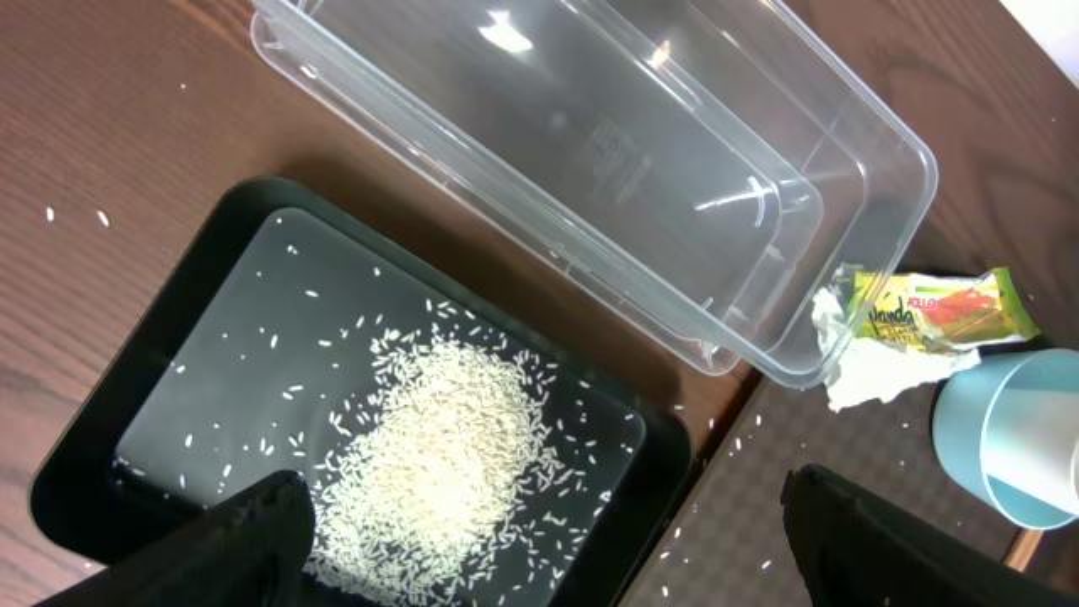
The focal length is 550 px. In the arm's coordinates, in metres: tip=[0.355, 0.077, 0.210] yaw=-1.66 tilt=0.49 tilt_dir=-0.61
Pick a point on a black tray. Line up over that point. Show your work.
Black tray: at (152, 420)
Where the gripper would land: (439, 351)
Error right in the image ≈ -0.142 m
Error up in the image ≈ -0.033 m
Image right, in the arm's axes = (cos(yaw), sin(yaw)) = (cos(-1.66), sin(-1.66)) = (-0.089, -0.996)
Image up, in the arm's axes = (-sin(yaw), cos(yaw)) = (0.996, -0.089)
Move = error right × image right + error up × image up = -0.142 × (-0.089, -0.996) + (-0.033) × (0.996, -0.089) = (-0.020, 0.144) m
Goal = tip + move = (0.355, 0.077) + (-0.020, 0.144) = (0.335, 0.221) m
Distance to move = √((-0.020)² + 0.144²) = 0.145 m
Lined up to begin with (within 0.02 m)? 0.145 ≥ 0.02, so no
